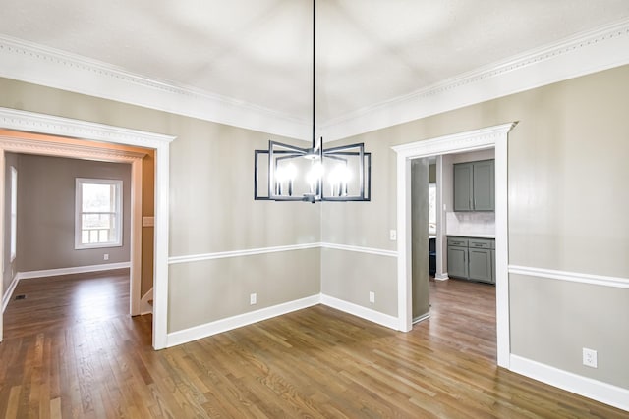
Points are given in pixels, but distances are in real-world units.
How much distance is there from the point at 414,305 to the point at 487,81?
270cm

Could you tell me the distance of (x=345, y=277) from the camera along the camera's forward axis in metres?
4.35

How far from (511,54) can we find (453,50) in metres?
0.53

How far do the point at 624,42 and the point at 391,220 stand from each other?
243 centimetres

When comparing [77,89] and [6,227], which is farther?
[6,227]

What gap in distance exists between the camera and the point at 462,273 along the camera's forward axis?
20.2 feet

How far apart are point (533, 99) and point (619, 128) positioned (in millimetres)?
635

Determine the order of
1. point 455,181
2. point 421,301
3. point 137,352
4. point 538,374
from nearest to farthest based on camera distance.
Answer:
point 538,374, point 137,352, point 421,301, point 455,181

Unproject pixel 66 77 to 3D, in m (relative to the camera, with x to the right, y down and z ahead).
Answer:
(-2.18, -1.16, 2.64)

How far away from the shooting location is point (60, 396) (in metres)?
2.36

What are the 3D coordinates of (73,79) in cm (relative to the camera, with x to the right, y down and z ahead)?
(-214, -115, 268)

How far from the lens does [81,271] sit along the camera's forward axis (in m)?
6.93

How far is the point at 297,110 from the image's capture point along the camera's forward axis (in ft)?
13.3

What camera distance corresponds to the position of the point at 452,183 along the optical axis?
6.63 metres

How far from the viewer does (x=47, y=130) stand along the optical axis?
259cm

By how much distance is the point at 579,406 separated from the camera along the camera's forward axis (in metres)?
2.22

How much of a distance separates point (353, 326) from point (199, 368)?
1860 mm

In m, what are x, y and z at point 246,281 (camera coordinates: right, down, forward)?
(-0.88, 0.92, 3.86)

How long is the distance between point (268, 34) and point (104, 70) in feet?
5.44

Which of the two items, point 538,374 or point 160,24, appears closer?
point 160,24

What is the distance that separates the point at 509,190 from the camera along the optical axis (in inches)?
108

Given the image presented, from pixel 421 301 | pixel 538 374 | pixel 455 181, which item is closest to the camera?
pixel 538 374

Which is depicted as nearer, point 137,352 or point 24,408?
point 24,408
